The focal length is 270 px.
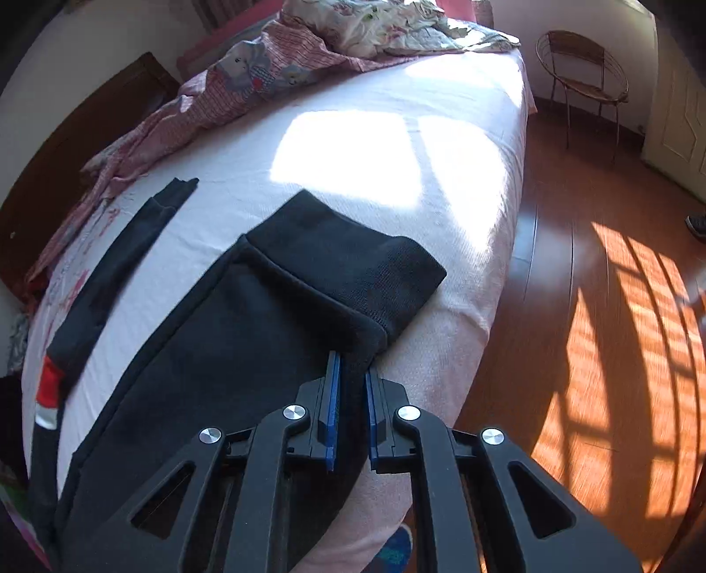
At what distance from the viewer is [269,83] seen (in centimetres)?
36.0

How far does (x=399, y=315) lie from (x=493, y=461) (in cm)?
7.9

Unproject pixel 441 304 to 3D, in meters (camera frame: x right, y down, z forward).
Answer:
(0.046, 0.005, 0.136)

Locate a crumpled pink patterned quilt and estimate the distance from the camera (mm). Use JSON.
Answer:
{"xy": [247, 83], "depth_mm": 366}

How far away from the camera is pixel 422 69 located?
324 millimetres

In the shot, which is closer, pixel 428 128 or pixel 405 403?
pixel 405 403

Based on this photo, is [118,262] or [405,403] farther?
[118,262]

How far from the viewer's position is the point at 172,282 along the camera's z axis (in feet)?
0.655

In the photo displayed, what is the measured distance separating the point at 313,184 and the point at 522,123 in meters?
0.289

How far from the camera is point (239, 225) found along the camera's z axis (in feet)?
0.684

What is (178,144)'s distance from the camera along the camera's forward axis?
1.584 ft

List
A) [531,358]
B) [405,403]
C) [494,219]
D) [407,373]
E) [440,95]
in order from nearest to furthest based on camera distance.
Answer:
[405,403], [407,373], [494,219], [440,95], [531,358]

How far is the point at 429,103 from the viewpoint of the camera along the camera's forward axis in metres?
0.251

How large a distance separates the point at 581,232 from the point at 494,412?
69.6cm

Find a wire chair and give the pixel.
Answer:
(582, 71)

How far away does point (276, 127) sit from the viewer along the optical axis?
0.311 metres

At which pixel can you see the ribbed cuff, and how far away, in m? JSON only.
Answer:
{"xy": [353, 264], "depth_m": 0.138}

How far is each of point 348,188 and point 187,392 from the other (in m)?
0.178

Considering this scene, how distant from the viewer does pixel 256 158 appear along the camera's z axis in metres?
0.271

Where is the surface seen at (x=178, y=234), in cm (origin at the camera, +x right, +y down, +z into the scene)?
(-18.0, -6.2, 23.7)
